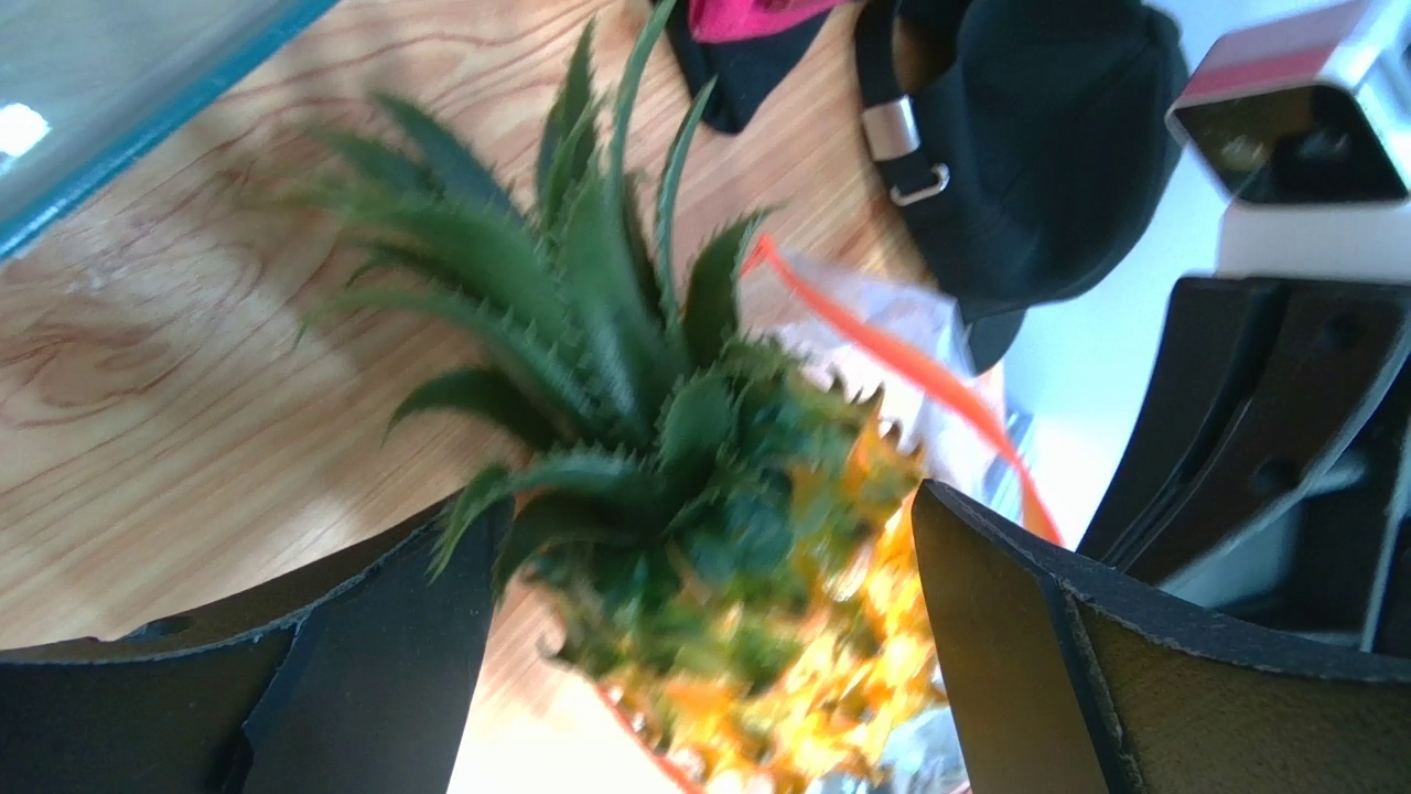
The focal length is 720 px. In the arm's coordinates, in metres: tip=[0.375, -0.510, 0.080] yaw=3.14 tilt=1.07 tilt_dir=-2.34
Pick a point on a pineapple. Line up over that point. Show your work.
Pineapple: pixel (712, 529)
Where the gripper would land: (711, 494)
Gap right in the picture ≈ -0.015 m
Gap up in the picture ≈ 0.000 m
Picture right, in the arm's axes = (cos(yaw), sin(yaw)) = (cos(3.14), sin(3.14)) = (-1.000, 0.002)
Picture up, in the arm's axes = (-sin(yaw), cos(yaw)) = (-0.002, -1.000)
Move = gap right · picture right + gap up · picture up = -0.015 · (-1.000, 0.002) + 0.000 · (-0.002, -1.000) = (0.015, 0.000) m
Target = tip + move = (0.375, -0.510) + (0.015, 0.000) = (0.390, -0.510) m
Length of the move = √(0.015² + 0.000²) = 0.015 m
Lined up to begin with (within 0.02 m)? 0.015 < 0.02, so yes
